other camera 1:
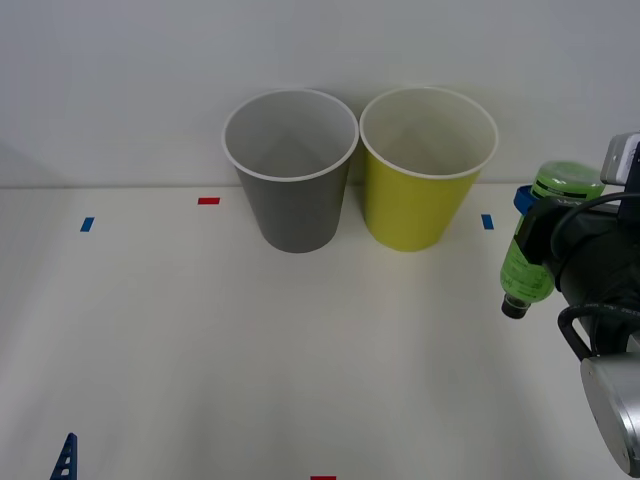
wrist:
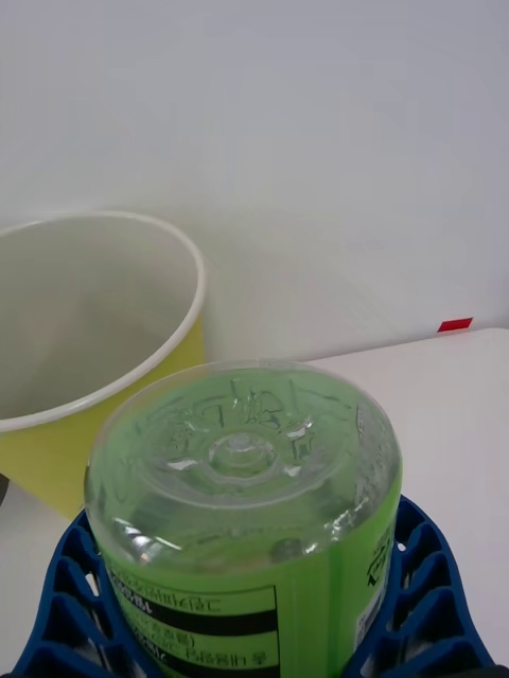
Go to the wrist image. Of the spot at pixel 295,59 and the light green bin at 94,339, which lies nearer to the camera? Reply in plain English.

That would be the spot at pixel 295,59.

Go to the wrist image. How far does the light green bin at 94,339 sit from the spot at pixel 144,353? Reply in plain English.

Around 5.1cm, point to point.

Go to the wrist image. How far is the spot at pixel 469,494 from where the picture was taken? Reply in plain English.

39.5cm from the camera.

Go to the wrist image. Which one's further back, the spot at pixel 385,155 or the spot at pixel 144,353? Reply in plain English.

I'd go with the spot at pixel 144,353.

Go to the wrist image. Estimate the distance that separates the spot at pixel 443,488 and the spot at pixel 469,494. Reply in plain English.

Roughly 2.3cm in a straight line.

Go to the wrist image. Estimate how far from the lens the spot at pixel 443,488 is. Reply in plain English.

Approximately 40.1cm.

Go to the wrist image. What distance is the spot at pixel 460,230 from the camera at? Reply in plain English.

It's about 43.4cm away.

